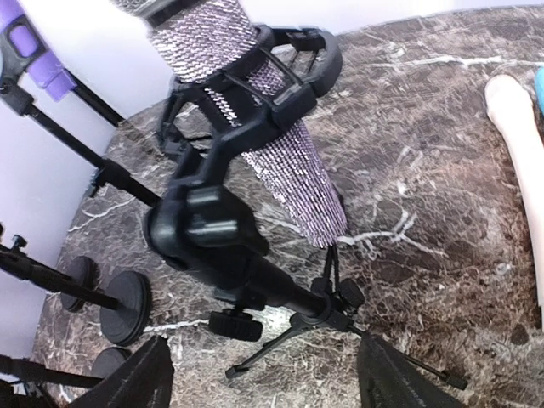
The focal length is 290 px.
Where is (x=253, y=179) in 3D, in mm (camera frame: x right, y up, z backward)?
(-13, 30, -357)

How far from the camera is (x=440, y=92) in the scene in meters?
0.278

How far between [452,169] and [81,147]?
355 mm

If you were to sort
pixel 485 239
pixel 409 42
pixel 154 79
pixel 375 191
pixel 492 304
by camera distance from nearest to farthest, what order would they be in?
pixel 492 304 < pixel 485 239 < pixel 375 191 < pixel 409 42 < pixel 154 79

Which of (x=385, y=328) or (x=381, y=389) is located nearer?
(x=381, y=389)

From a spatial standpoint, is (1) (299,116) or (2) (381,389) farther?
(1) (299,116)

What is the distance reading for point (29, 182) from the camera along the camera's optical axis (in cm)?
56.2

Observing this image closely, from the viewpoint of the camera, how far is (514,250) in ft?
0.567

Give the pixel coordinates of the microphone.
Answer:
(272, 144)

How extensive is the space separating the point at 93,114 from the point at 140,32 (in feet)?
1.099

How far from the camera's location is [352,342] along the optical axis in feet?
0.693

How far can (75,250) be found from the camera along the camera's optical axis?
53.2 centimetres

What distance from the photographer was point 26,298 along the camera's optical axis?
1.690ft

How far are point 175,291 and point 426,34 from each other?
0.496 metres

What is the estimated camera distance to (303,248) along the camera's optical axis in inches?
10.93

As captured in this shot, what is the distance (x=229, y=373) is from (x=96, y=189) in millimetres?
220

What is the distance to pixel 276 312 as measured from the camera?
0.257 metres

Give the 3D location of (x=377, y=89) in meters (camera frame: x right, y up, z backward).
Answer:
(0.143, 0.144, -0.328)
